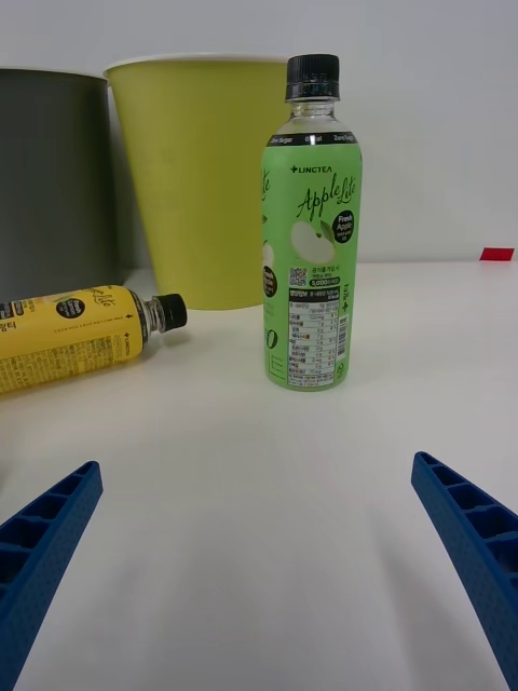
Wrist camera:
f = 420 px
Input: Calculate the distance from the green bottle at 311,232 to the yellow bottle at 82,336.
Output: approximately 180 millimetres
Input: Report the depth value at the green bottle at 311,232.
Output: approximately 253 millimetres
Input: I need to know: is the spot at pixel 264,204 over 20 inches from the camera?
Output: no
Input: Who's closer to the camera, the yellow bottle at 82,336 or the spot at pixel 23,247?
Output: the yellow bottle at 82,336
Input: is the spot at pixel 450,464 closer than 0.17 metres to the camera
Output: no
